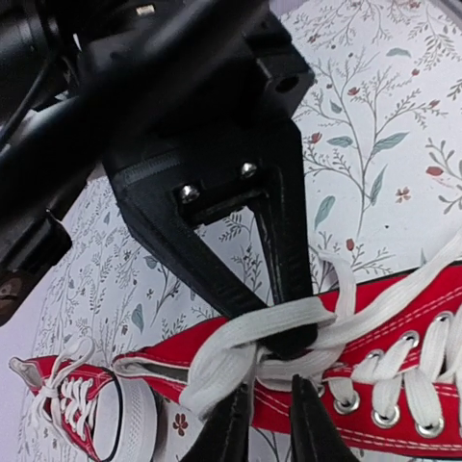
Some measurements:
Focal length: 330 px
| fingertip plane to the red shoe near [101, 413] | 5.1 centimetres |
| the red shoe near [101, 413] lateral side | Left |
